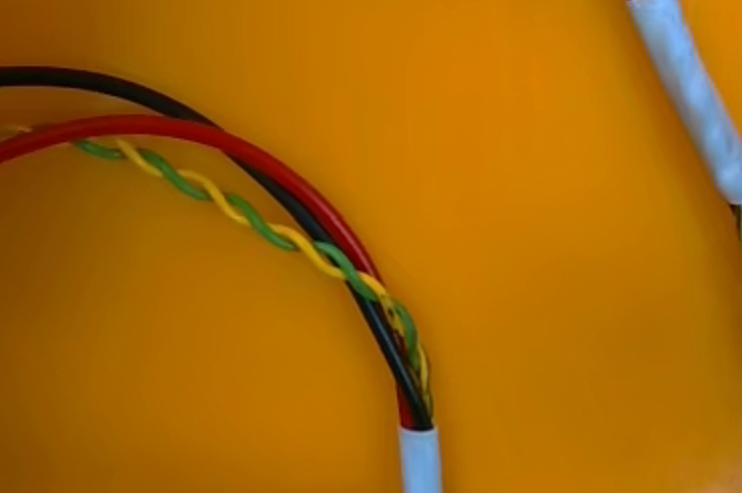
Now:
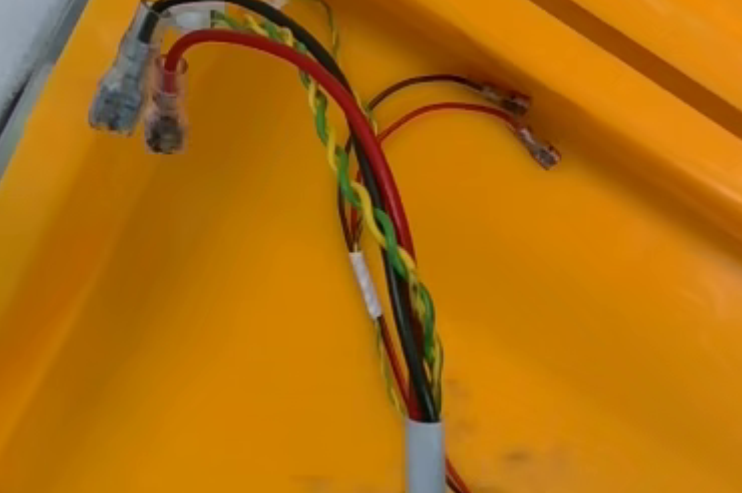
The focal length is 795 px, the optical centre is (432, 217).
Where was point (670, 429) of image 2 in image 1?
out of view
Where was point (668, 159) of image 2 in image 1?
out of view
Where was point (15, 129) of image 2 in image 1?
out of view
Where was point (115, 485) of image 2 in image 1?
out of view
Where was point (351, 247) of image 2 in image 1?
out of view
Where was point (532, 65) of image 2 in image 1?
out of view
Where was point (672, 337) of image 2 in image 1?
out of view
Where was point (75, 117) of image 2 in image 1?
out of view
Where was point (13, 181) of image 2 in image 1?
out of view
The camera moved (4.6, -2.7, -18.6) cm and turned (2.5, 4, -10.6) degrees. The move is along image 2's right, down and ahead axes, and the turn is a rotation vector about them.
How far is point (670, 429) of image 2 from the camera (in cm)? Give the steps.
In image 1: out of view, so can't triangulate
Depth ≈ 28.6 cm
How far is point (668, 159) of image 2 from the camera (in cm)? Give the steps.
In image 1: out of view, so can't triangulate
Depth ≈ 20.3 cm
